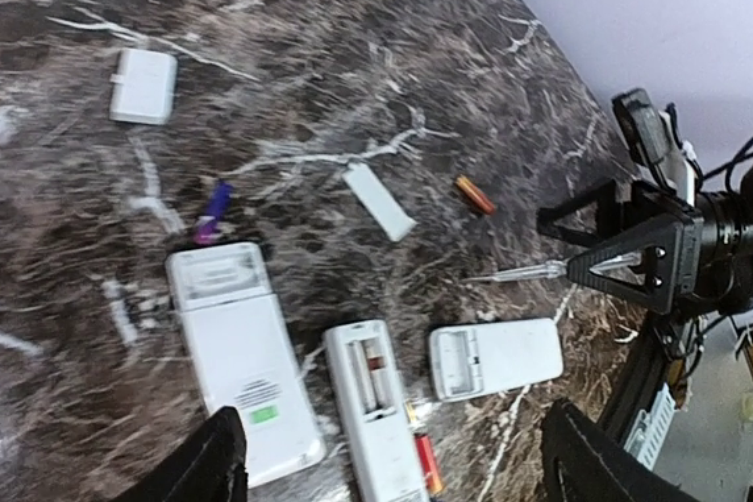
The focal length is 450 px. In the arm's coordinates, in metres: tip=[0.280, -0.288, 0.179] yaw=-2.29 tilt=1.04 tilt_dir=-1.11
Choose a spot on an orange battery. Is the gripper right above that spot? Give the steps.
Orange battery: at (462, 182)
Where the gripper would land: (226, 415)
Error right in the image ~ 0.177 m
Error up in the image ~ 0.195 m
Image right, in the arm's axes = (cos(yaw), sin(yaw)) = (cos(-2.29), sin(-2.29)) = (-0.659, -0.752)
Image up, in the arm's axes = (-sin(yaw), cos(yaw)) = (0.752, -0.659)
Move = error right * image right + error up * image up = 0.177 * (-0.659, -0.752) + 0.195 * (0.752, -0.659) = (0.030, -0.262) m
New position = tip + move = (0.280, -0.288) + (0.030, -0.262) = (0.310, -0.550) m
Length of the move = sqrt(0.030**2 + (-0.262)**2) = 0.264 m
Lined up (within 0.02 m)? 0.264 >= 0.02, so no
